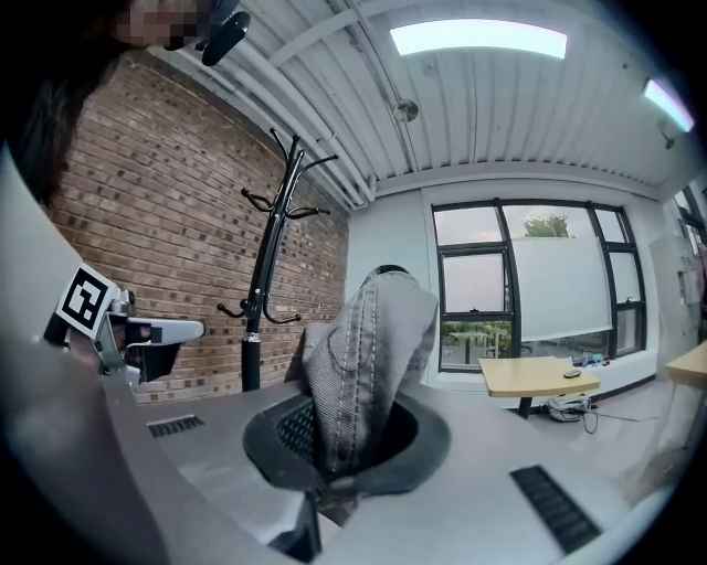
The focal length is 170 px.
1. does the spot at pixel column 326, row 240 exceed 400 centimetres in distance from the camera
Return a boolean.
False
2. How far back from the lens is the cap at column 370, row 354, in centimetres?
7.9 centimetres
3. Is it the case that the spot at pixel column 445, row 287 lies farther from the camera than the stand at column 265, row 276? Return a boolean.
True
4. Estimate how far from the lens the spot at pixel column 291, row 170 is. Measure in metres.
0.431 metres
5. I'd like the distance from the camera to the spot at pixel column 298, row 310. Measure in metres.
1.444 metres
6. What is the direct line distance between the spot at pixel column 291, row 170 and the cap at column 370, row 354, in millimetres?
556 millimetres
